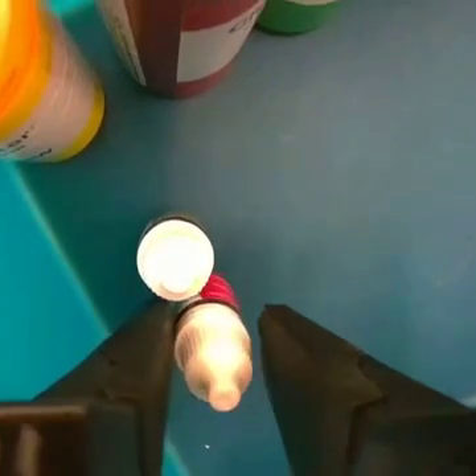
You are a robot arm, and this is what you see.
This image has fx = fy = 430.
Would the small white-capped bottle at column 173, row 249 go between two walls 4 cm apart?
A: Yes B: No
A
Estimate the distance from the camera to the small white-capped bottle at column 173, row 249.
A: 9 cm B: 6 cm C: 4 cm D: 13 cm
A
